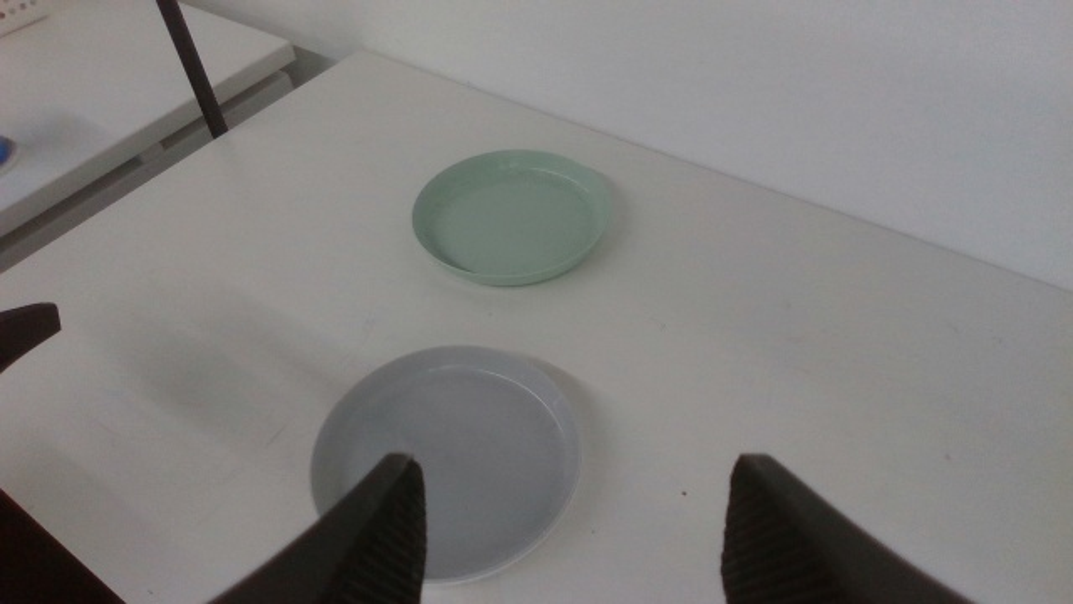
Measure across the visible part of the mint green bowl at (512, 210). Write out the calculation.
True span ≈ 17.9 cm
Opposite edges: (413, 218), (607, 218)
Span in pixels = 607 − 413 = 194 px
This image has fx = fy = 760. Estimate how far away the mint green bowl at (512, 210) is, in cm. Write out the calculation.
Distance from the camera = focal length × true span / span in pixels = 760 × 17.9 / 194 = 70.1 cm
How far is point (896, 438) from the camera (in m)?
0.52
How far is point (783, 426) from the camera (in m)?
0.54
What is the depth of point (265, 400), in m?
0.58
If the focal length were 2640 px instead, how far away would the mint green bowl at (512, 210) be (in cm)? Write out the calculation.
Distance from the camera = focal length × true span / span in pixels = 2640 × 17.9 / 194 = 243.6 cm
